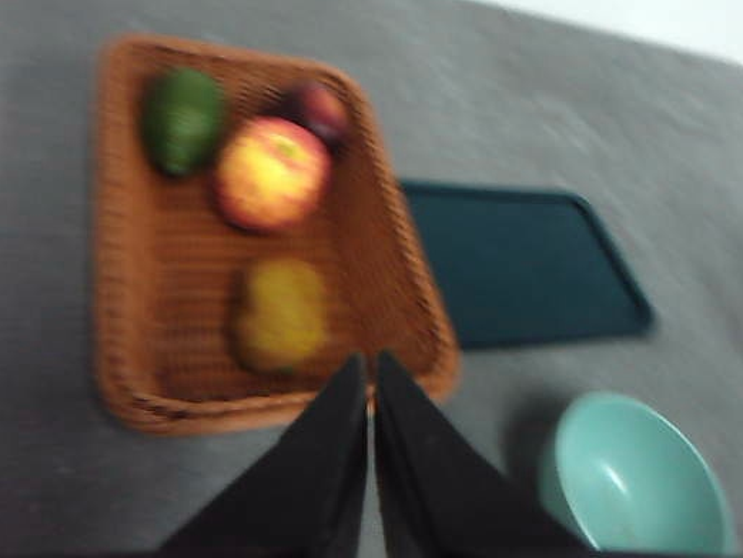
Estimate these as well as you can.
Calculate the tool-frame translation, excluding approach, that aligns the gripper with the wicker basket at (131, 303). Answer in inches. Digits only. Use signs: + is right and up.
[-4.9, -3.5]
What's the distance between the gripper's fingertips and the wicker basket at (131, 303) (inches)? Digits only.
9.6
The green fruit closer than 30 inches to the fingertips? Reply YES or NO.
YES
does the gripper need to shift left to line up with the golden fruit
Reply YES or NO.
YES
